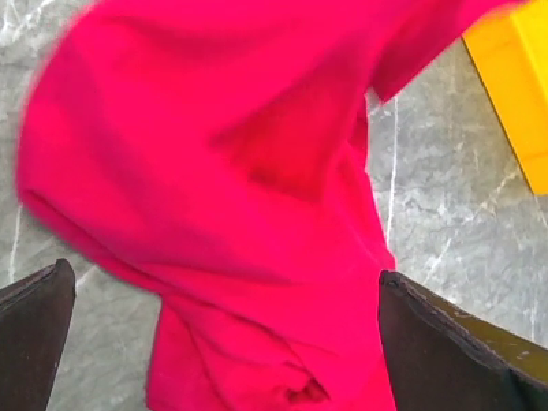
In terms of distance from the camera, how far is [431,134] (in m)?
0.527

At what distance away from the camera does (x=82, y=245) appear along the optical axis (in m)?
0.299

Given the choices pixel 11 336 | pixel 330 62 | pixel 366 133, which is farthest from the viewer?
pixel 366 133

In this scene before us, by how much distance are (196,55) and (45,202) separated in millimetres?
116

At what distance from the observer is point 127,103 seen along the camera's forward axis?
0.262 m

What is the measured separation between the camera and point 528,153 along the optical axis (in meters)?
0.597

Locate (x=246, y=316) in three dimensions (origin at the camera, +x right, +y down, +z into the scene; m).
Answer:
(-0.016, 0.065, 0.314)

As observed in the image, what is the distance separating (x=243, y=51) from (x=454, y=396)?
0.196 meters

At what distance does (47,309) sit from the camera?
127mm

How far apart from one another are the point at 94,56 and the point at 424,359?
0.703ft

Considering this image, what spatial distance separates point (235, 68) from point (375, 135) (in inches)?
9.57

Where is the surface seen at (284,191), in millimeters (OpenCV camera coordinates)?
(6, -8, 316)

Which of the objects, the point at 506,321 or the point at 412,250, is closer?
the point at 412,250

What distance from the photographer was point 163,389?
12.30 inches

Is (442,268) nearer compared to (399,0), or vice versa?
(399,0)

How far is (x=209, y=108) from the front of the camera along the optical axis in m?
0.270

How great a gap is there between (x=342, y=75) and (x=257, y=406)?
0.671ft

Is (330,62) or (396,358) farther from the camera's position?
(330,62)

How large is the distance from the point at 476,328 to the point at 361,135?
1.139 ft

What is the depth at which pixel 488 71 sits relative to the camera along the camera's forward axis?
58.3 centimetres

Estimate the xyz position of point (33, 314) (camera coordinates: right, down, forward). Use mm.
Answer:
(-55, 25, 119)

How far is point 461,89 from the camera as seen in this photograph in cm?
57.2

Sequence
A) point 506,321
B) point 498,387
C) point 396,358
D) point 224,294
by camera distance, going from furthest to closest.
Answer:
point 506,321 > point 224,294 > point 396,358 > point 498,387
